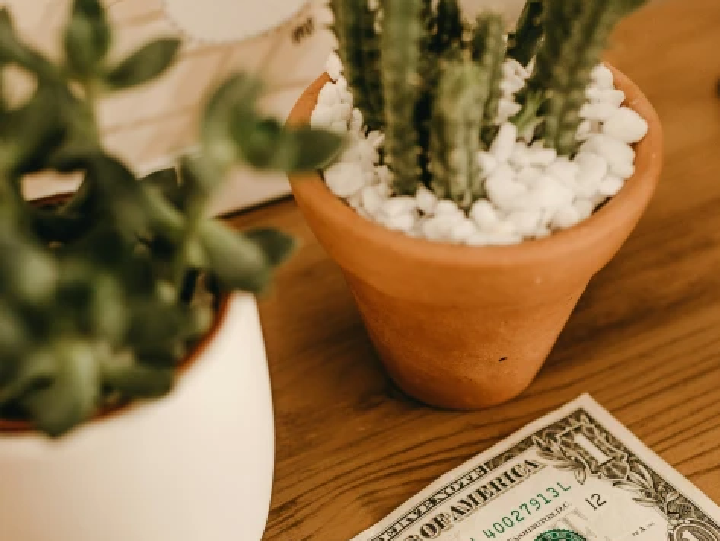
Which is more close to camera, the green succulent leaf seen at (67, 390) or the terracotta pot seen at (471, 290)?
The green succulent leaf is nearer the lens.
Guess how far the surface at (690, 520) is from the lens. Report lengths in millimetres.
The camera is 331 millimetres from the surface at (690, 520).
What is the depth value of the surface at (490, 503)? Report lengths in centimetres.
Roughly 34 centimetres from the viewpoint.
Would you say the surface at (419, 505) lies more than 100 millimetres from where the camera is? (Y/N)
Y
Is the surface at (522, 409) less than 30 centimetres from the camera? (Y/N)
N
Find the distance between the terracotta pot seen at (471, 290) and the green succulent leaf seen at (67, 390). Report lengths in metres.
That's roughly 0.11 metres.
